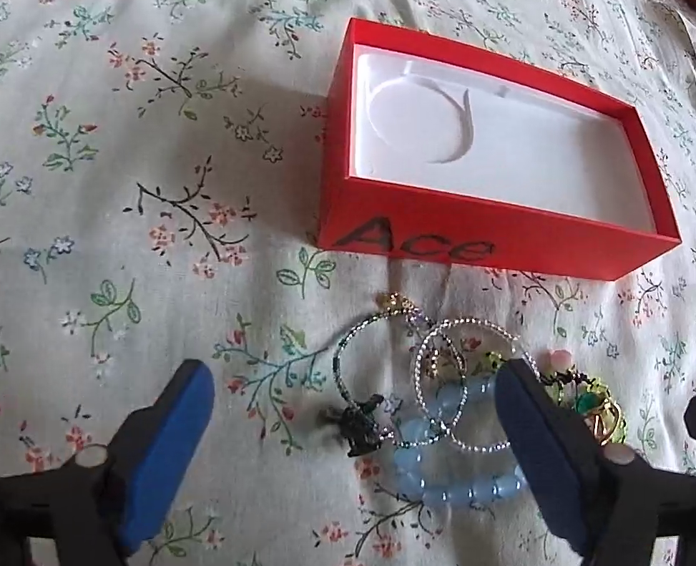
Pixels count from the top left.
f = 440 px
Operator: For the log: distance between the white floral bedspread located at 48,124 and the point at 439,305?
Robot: 8.4 in
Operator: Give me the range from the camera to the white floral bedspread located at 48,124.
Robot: 6.7 in
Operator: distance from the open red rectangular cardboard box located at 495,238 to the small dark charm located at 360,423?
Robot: 3.7 in
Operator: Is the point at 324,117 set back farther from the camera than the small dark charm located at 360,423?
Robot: yes
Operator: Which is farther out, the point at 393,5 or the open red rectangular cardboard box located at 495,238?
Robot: the point at 393,5
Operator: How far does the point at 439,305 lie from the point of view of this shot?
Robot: 8.0 in
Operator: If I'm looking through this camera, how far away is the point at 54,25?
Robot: 7.3 in
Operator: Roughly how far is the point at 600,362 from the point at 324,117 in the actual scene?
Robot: 8.0 in
